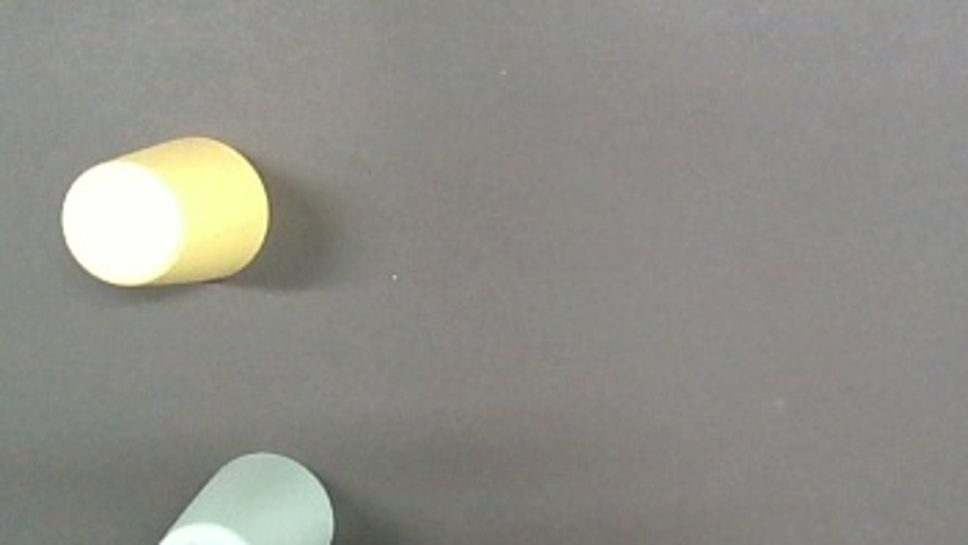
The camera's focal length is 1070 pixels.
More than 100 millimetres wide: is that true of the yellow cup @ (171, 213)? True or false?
false
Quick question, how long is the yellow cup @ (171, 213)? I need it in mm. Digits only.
102
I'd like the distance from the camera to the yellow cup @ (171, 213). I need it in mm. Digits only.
483
